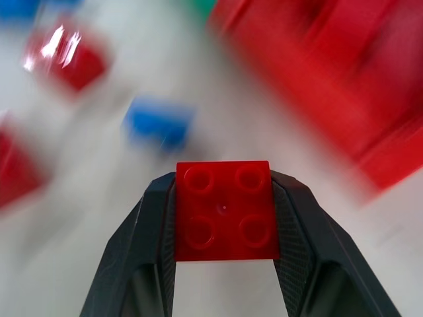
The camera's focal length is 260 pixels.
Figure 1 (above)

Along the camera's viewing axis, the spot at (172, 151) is 14.8 centimetres out.
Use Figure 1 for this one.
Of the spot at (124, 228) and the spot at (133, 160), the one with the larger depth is the spot at (133, 160).
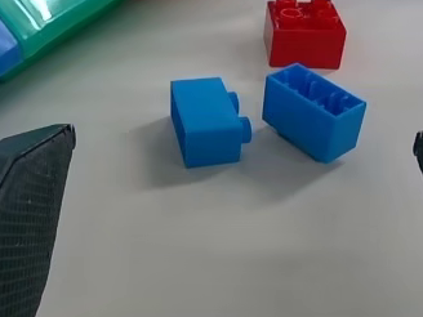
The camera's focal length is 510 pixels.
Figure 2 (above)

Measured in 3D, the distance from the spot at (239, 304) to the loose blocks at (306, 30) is 12.9 centimetres.
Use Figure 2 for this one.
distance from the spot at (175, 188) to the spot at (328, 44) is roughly 10.0 centimetres
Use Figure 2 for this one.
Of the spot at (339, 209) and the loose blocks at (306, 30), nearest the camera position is the spot at (339, 209).
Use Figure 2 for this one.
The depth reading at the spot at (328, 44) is 22.0 centimetres.
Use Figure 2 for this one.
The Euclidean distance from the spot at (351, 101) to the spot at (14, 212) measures 12.7 centimetres.
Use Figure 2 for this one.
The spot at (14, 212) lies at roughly 7.2 centimetres from the camera.
